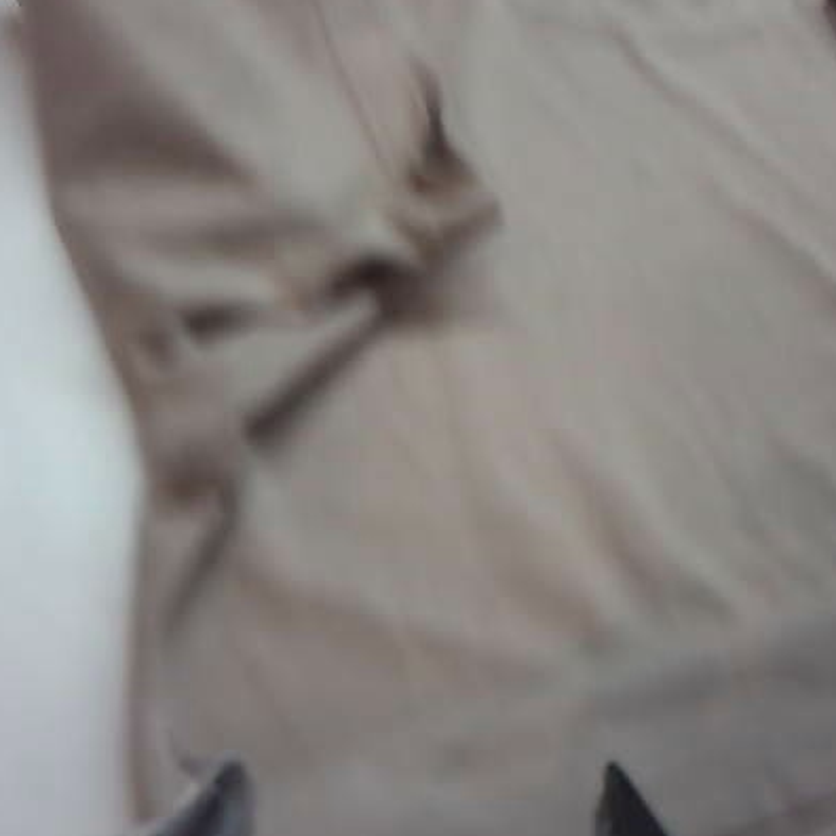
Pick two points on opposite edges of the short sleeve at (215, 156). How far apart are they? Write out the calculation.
Real size ≈ 14.5 cm
Opposite edges: (57, 218), (425, 75)
Size in the image = √((425 − 57)² + (218 − 75)²) = 395 px
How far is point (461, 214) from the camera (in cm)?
32.0
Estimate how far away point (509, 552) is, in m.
0.293
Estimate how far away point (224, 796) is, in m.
0.088
